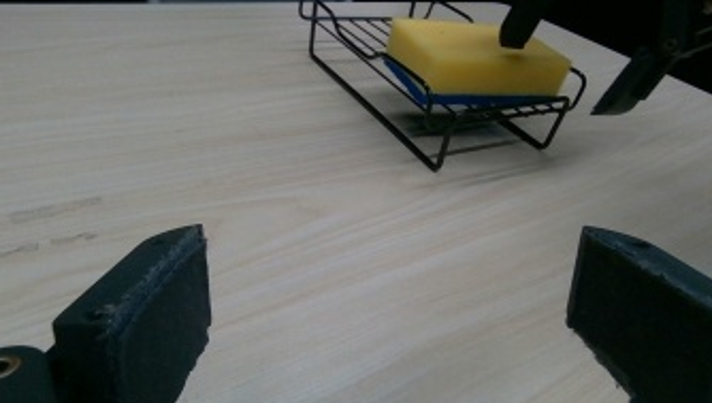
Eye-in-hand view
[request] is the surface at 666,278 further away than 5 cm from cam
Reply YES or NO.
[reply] YES
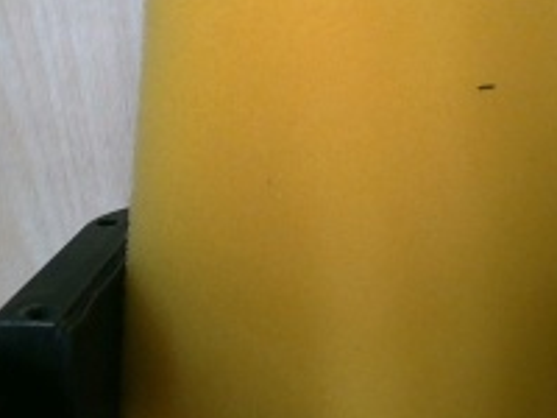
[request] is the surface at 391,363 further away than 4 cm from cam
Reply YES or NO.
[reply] YES
